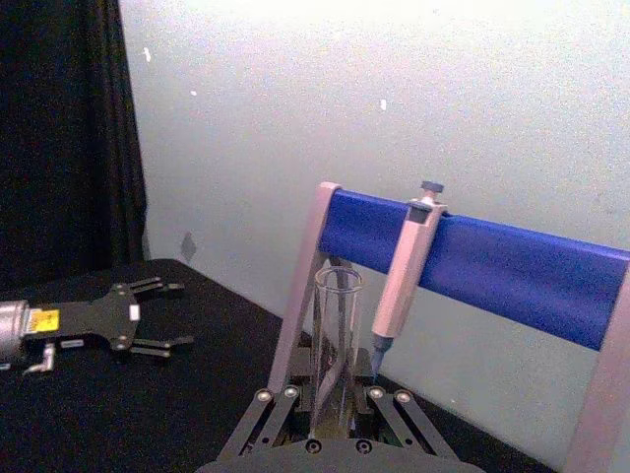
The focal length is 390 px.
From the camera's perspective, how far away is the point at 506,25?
36.8 centimetres

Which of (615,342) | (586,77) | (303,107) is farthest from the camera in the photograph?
(303,107)

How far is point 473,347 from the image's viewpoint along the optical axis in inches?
17.77

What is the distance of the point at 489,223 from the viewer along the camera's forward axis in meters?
0.311

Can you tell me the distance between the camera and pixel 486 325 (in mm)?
436

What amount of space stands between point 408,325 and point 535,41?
34.4 cm

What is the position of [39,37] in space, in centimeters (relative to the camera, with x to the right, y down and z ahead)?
(-55.8, -40.7, 78.6)

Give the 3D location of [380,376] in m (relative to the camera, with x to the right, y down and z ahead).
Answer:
(0.095, 0.196, 0.542)

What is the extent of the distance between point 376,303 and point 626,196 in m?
0.305

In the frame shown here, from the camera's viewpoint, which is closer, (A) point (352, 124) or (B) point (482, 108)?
(B) point (482, 108)

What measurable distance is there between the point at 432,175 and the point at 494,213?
81mm

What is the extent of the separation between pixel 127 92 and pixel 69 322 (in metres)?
0.704

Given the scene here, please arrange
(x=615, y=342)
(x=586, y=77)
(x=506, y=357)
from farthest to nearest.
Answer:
(x=506, y=357)
(x=586, y=77)
(x=615, y=342)

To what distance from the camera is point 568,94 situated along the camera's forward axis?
344mm

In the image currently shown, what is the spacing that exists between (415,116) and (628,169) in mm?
209

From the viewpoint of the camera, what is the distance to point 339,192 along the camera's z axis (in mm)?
412

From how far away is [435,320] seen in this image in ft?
1.575

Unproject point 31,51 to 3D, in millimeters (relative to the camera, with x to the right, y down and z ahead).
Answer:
(-570, -376, 780)

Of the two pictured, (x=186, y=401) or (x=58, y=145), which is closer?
(x=186, y=401)

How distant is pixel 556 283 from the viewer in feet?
0.888

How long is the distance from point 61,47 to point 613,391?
1049mm

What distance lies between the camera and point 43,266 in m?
0.882
